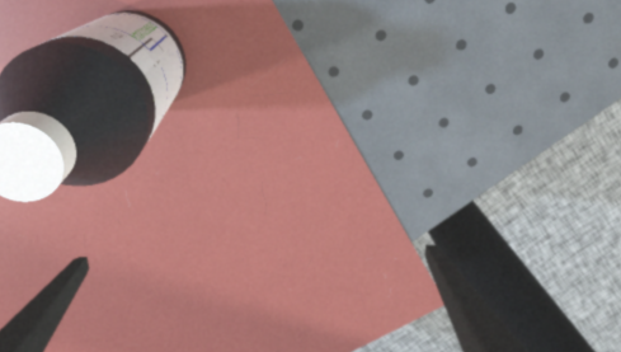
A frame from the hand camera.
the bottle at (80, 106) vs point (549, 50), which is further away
Point (549, 50)
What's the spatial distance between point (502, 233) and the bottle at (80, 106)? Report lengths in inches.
45.1 inches
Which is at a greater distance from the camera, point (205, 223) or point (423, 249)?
Point (423, 249)
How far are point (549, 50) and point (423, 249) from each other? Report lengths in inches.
35.2 inches
